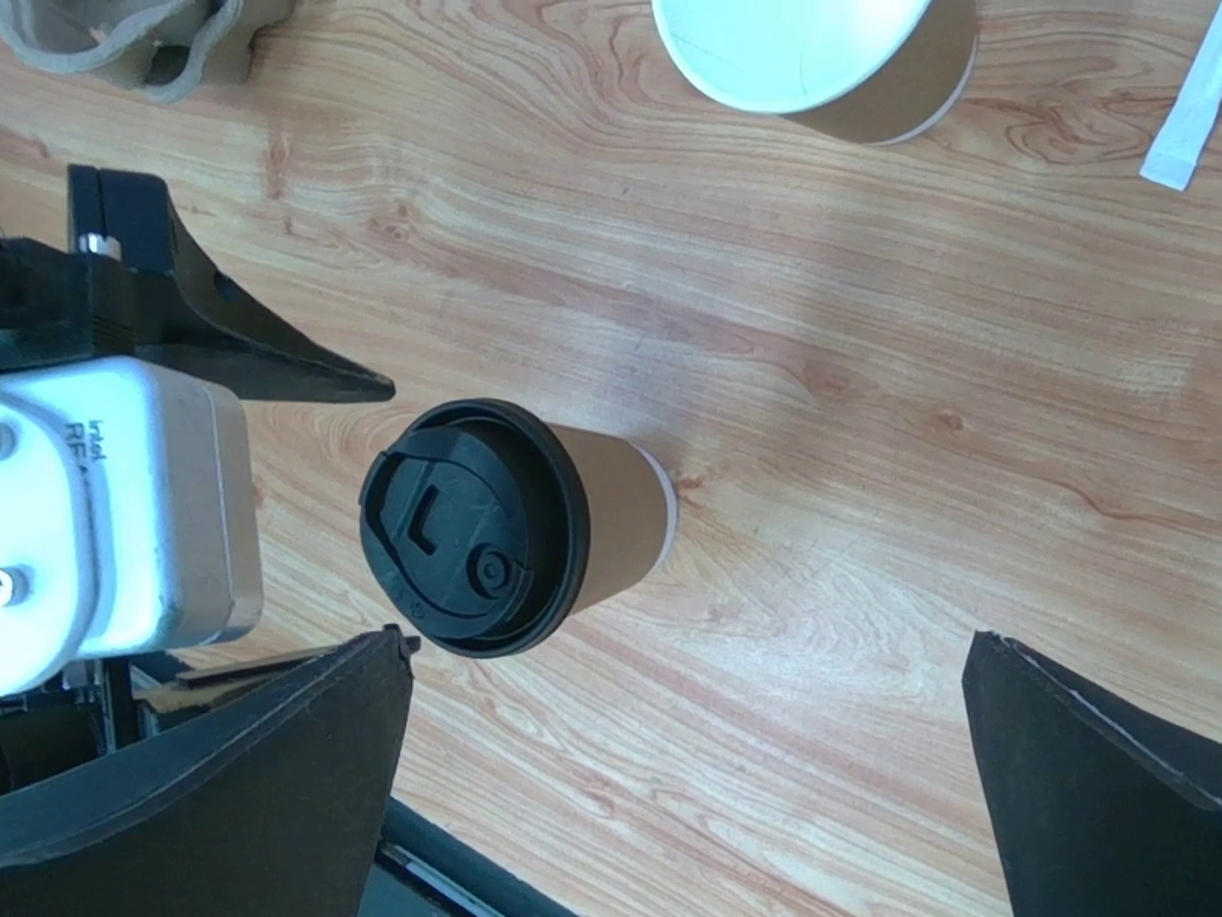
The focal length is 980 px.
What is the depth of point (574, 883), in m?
0.443
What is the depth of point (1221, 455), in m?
0.305
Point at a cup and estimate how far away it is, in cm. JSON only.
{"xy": [857, 65], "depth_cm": 25.7}
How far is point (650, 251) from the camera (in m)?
0.396
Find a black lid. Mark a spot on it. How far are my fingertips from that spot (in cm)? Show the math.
Where the fingertips would meet: at (682, 652), depth ≈ 14.9 cm
Black lid: at (475, 493), depth ≈ 31.7 cm
Forward = object depth − fingertip depth = 31.7 − 14.9 = 16.8 cm
Right of the fingertips ≈ -6.8 cm
Down from the fingertips ≈ -3.2 cm
Total distance = √(forward² + right² + down²) = √(16.8² + (-6.8)² + (-3.2)²) = 18.4 cm
